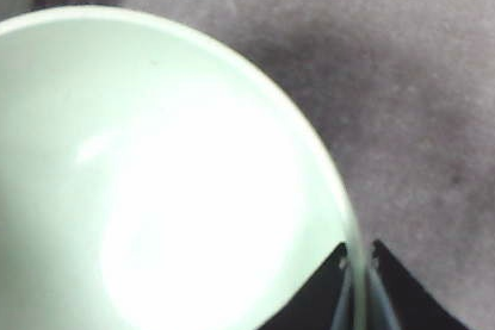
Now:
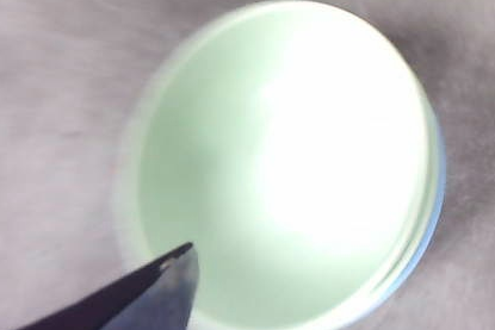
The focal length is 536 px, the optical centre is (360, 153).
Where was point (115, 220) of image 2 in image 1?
out of view
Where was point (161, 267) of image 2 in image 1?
on the gripper
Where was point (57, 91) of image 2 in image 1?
out of view
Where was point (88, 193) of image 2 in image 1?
out of view
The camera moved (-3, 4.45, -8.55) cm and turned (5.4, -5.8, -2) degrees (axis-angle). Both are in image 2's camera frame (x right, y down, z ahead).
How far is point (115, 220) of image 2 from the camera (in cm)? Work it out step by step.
Same point in image 1: out of view, so can't triangulate
Estimated depth ~ 33.2 cm
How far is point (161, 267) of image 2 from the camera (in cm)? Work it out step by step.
Same point in image 1: it moves with the camera, so can't triangulate
Estimated depth ~ 10.2 cm
